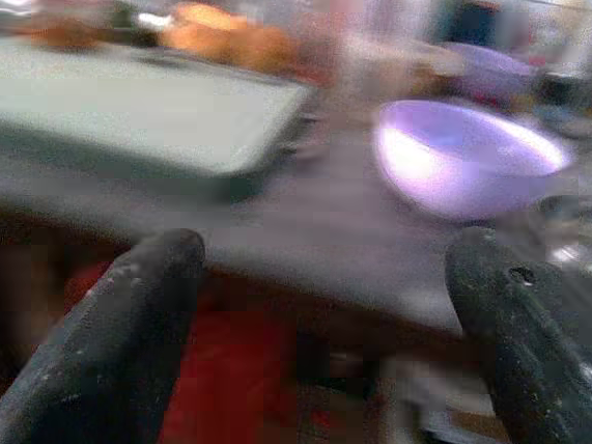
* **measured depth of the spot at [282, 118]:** 38.2 centimeters
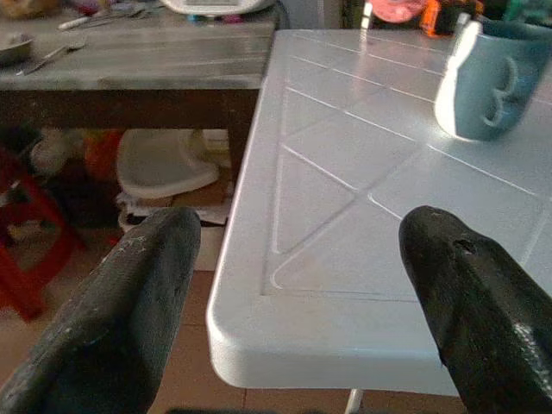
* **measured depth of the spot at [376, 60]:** 54.4 centimeters
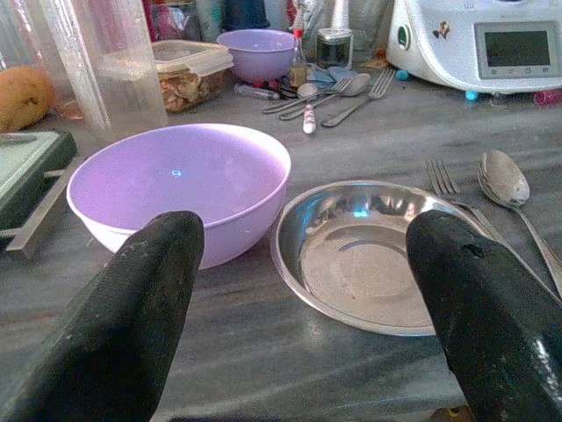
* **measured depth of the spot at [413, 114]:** 46.6 centimeters
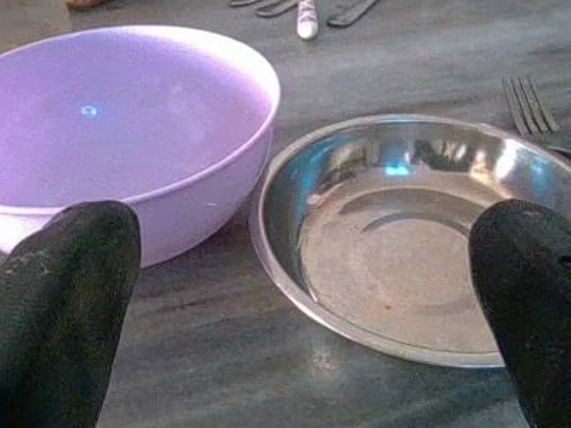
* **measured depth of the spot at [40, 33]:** 37.0 centimeters
